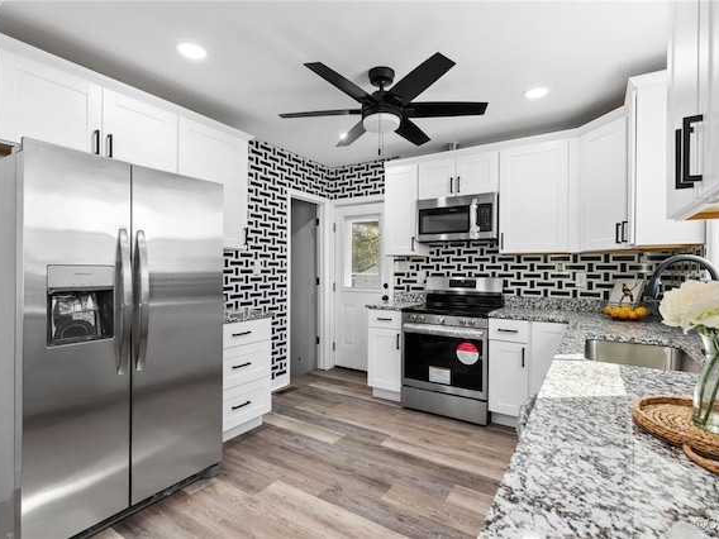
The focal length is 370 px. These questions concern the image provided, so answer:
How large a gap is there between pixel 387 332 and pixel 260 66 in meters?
2.34

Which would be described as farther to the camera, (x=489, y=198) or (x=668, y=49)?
(x=489, y=198)

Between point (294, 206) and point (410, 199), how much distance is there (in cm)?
160

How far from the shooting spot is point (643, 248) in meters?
2.47

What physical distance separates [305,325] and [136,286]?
284 centimetres

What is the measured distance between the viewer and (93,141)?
2205 millimetres

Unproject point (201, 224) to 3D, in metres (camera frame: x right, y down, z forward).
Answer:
(-0.91, -0.26, 2.16)

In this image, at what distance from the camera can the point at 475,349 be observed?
297 cm

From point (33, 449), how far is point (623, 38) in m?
3.44

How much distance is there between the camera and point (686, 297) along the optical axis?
2.40 feet

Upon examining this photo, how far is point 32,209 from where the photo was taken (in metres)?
1.56

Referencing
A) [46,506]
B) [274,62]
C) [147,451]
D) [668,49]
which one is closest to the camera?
[668,49]

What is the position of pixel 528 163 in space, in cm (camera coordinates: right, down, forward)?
(142, -89, 308)

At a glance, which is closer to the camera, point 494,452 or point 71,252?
point 71,252

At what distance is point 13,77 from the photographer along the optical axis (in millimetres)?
1909

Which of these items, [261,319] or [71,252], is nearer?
[71,252]

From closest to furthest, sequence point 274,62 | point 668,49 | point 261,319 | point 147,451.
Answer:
point 668,49
point 147,451
point 274,62
point 261,319

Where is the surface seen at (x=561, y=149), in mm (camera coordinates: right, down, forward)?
(1615, -956, 2922)

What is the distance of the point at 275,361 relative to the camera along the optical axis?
12.7 feet

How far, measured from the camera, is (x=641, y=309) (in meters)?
2.50

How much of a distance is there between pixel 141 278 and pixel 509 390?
2609 millimetres

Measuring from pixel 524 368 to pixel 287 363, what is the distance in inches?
94.1

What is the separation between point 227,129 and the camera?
2.95m
